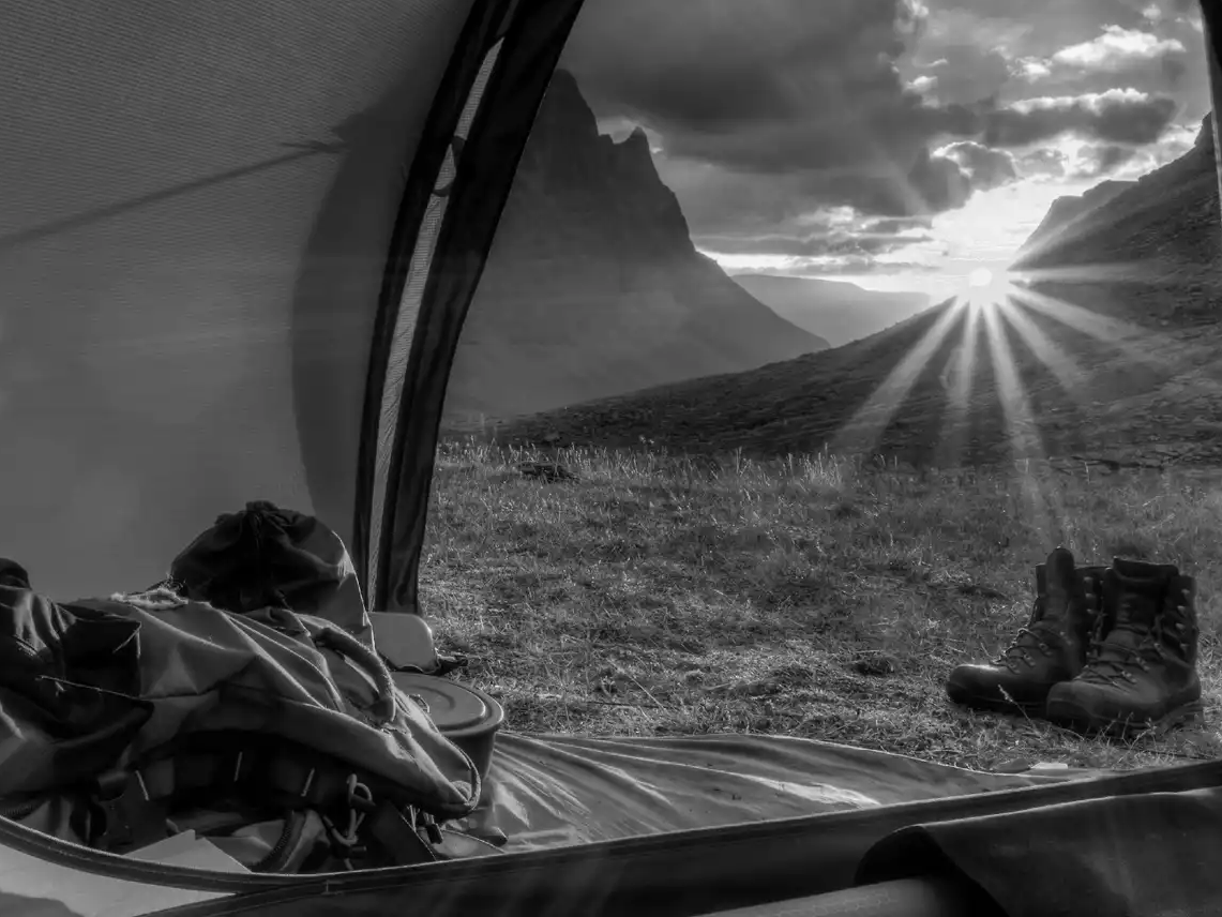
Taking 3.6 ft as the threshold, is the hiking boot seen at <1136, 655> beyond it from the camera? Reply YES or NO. YES
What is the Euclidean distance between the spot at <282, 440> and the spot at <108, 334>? around 0.8 ft
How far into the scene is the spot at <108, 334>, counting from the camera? around 5.2 ft
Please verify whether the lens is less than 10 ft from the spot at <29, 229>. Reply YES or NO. YES
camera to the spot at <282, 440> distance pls around 5.7 ft
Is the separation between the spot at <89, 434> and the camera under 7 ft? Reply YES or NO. YES
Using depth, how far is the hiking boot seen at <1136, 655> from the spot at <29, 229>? around 4.1 ft
